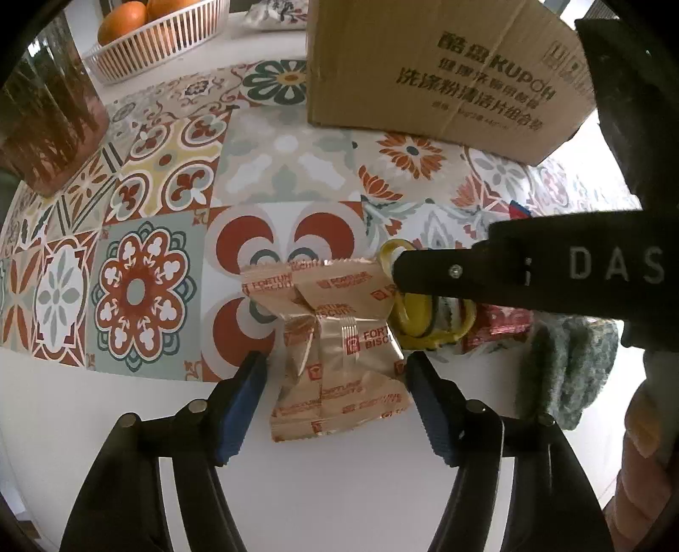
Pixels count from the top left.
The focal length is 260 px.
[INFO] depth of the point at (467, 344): 4.9 inches
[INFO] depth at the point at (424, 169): 6.5 inches
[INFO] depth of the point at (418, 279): 3.8 inches
